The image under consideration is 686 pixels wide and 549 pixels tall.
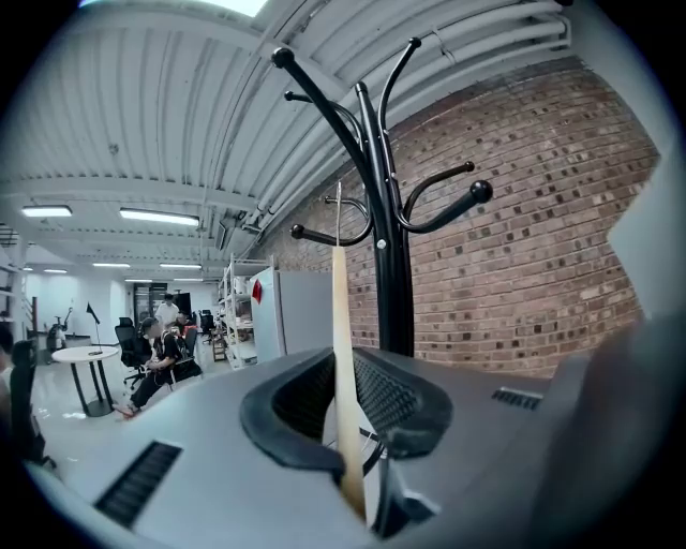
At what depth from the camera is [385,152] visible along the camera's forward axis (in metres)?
0.21

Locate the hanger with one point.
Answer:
(343,365)

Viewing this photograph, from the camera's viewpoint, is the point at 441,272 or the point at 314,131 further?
the point at 314,131

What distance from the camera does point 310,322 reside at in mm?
1133

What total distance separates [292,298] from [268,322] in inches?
9.12

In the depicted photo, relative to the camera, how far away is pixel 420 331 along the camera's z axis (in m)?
0.91

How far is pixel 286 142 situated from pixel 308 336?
200.7 cm

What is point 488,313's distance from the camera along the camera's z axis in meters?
0.66

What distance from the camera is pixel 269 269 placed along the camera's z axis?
1.02 metres

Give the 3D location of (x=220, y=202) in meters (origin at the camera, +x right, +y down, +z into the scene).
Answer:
(-1.835, -1.050, 1.957)

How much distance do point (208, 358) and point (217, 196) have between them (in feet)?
12.66

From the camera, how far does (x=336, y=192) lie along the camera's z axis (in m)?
1.56

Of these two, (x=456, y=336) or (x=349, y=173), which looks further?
(x=349, y=173)

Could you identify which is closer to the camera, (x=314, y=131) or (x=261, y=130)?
(x=314, y=131)

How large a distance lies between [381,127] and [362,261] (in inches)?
42.04

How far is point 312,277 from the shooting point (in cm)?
124.7

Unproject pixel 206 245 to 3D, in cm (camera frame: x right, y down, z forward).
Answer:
(-325.2, -65.3, 313.8)

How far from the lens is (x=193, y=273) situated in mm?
3634
